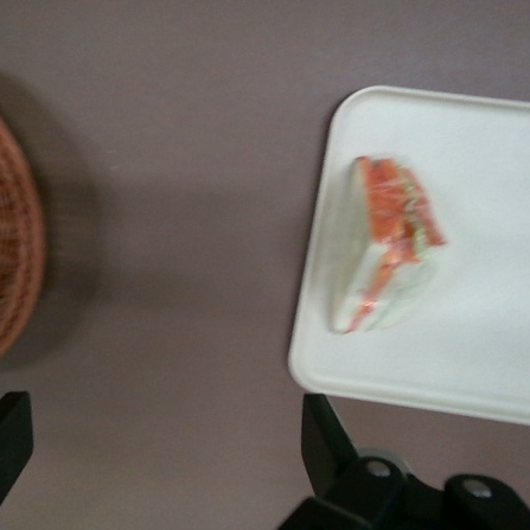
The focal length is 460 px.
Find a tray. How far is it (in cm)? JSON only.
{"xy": [499, 317], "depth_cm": 39.4}
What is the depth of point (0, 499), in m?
0.13
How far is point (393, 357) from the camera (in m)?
0.41
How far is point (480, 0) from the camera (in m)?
0.34
